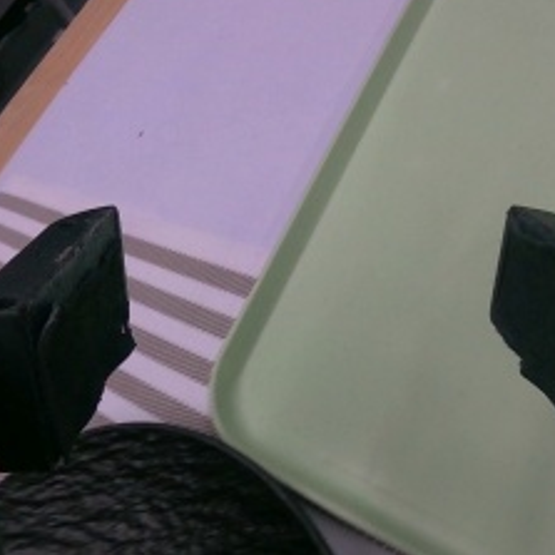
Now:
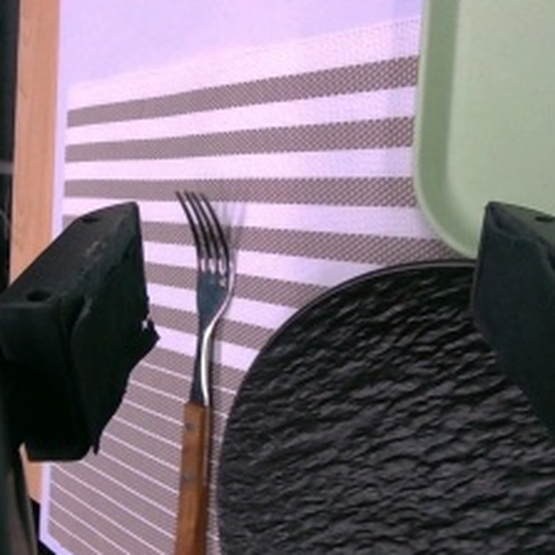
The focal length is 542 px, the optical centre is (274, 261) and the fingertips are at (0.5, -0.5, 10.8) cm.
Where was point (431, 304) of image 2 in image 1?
[181, 467]
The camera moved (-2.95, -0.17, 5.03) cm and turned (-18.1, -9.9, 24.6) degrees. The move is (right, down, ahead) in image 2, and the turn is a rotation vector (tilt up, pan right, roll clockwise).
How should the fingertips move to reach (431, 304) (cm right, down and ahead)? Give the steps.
In image 1: (181, 467)
Lens distortion: small
Without the rotation = (181, 467) rotated by (18.1, 9.9, -24.6) degrees = (329, 290)
Parallax in x = 329 - 431 = -102 px
Pixels from centre = 329 - 274 = 55 px
Depth = (focal length * move right - pixels from centre * move ahead) / parallax = (542 * (-2.95) - 55 * 5.03) / (-102) = (-1598.9 - 276.65) / (-102) = -1875.55 / (-102) = 18.4 cm
Right of the camera = (x - centre x) * depth / focal length = (431 - 274) * 18.4 / 542 = 5.3 cm
Down from the camera = (y - centre y) * depth / focal length = (304 - 261) * 18.4 / 542 = 1.5 cm
Offset = (right, down, depth) - fingertips = (5.3, 1.5, 18.4) - (0.5, -0.5, 10.8) = (4.8, 2.0, 7.6) cm
If I closed now, would that point be between the fingertips? no
